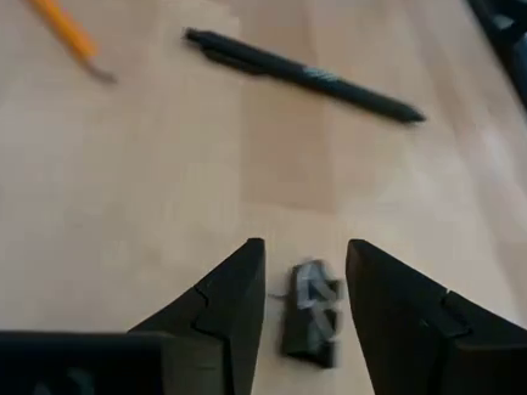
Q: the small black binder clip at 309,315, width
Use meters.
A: About 0.018 meters
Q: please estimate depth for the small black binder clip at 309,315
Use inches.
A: About 5.2 inches
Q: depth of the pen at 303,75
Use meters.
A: About 0.209 meters
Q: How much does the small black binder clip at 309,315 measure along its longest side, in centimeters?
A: About 3.6 centimeters
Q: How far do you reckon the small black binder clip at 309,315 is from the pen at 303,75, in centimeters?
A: About 12.9 centimeters
